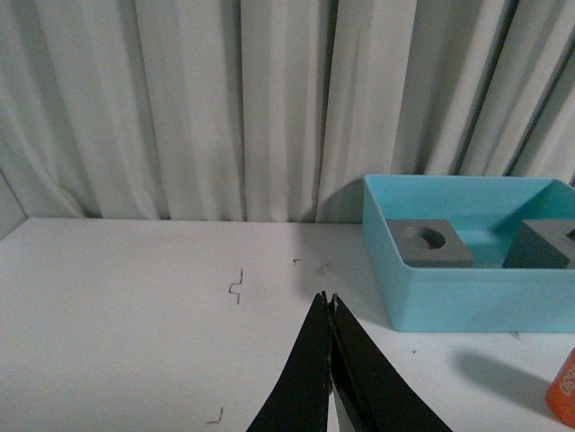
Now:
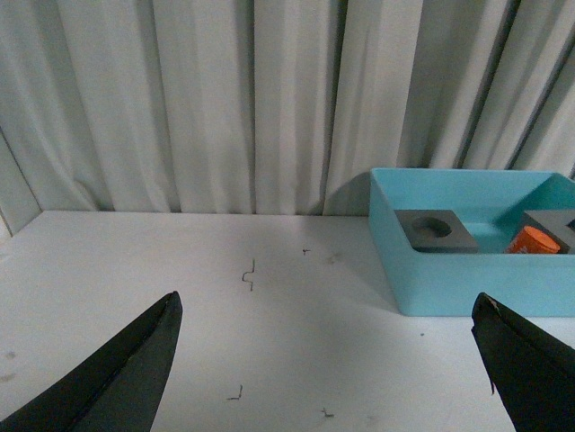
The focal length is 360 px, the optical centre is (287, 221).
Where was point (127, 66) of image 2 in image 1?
[110, 70]
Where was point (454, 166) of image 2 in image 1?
[450, 170]
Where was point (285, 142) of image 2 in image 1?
[275, 148]
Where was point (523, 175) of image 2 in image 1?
[521, 182]
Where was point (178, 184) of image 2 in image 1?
[166, 191]
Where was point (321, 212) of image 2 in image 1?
[313, 220]
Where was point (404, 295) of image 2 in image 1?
[396, 310]
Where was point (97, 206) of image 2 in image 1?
[84, 213]
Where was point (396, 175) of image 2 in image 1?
[390, 181]
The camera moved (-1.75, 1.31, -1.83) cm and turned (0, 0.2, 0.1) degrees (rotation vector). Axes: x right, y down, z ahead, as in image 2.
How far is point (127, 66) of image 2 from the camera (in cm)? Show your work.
Match in image 1: (110, 70)
Lens distortion: small
Corrected for the turn = (110, 70) rotated by (0, -0.2, -0.1) degrees = (108, 70)
Parallax in x = 108 − 127 = -19 px
Pixels from centre = 108 − 287 = -179 px
Depth = (focal length × move right − pixels from centre × move ahead) / parallax = (360 × (-1.75) − (-179) × (-1.83)) / (-19) = (-630 − 327.57) / (-19) = -957.57 / (-19) = 50.4 cm
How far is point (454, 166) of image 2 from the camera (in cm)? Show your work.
Match in image 1: (450, 170)
Lens distortion: small
Corrected for the turn = (450, 170) rotated by (0, -0.2, -0.1) degrees = (448, 170)
Parallax in x = 448 − 454 = -6 px, too small to triangulate
Depth ≈ 60.3 cm
